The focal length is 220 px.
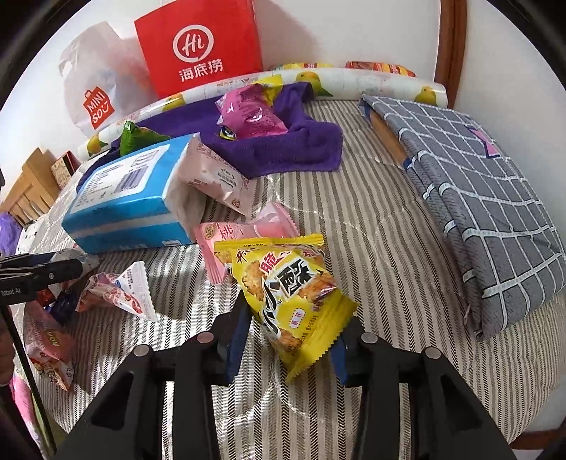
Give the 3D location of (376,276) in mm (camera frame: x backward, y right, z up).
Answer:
(-137, 60, -24)

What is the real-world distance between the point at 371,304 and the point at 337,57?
1.749 feet

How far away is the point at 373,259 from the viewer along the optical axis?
0.477 feet

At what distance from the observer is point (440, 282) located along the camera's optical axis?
5.00 inches

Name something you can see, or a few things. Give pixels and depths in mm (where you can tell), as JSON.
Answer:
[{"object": "yellow snack bag", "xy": [287, 294], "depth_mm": 83}, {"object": "pale pink packet", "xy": [248, 230], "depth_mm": 143}, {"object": "folded grey checked cloth", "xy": [478, 198]}]

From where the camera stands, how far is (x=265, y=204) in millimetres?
186

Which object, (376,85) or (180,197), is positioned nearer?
(180,197)

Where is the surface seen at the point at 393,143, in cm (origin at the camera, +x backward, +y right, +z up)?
(-21.4, 12.3, 11.3)

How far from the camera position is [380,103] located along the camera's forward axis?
22.9 centimetres

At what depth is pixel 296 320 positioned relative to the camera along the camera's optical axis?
3.20 inches

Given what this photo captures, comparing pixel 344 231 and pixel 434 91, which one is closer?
pixel 344 231

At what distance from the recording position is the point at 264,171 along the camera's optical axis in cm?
20.7

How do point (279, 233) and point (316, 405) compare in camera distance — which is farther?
point (279, 233)

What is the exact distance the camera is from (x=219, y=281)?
13.5 centimetres

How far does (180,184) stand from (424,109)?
347 mm

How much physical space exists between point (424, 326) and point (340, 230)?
9.3 cm

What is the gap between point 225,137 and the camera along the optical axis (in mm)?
247

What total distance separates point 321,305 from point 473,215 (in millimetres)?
144
